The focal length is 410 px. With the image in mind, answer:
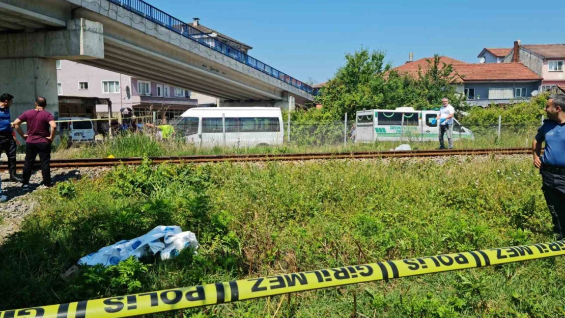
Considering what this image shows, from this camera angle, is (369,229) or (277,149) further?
(277,149)

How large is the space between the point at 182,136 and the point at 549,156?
12.5 metres

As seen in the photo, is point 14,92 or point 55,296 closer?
point 55,296

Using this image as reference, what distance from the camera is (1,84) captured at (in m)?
17.8

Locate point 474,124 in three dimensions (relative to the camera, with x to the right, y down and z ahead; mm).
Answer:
(8714, -1570, 18609)

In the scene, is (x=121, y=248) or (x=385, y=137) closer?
(x=121, y=248)

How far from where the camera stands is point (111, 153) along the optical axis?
39.9 feet

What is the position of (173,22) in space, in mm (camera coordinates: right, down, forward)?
(-6592, -8275, 24891)

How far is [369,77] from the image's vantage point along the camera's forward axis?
3316cm

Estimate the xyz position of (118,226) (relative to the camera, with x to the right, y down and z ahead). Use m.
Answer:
(-2.15, 0.89, 5.38)

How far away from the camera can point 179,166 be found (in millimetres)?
9180

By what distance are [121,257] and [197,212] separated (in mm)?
1209

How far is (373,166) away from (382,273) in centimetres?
812

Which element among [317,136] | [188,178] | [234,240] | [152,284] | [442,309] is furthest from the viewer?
[317,136]

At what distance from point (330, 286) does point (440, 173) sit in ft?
26.7

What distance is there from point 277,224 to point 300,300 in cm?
213

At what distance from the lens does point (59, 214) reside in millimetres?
6223

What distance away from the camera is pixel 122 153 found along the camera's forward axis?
476 inches

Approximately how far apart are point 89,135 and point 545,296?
88.3ft

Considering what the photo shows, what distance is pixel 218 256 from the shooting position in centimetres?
466

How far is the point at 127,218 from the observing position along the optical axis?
537 centimetres

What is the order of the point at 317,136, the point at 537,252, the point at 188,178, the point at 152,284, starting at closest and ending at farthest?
the point at 537,252, the point at 152,284, the point at 188,178, the point at 317,136

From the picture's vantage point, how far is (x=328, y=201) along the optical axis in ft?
23.4
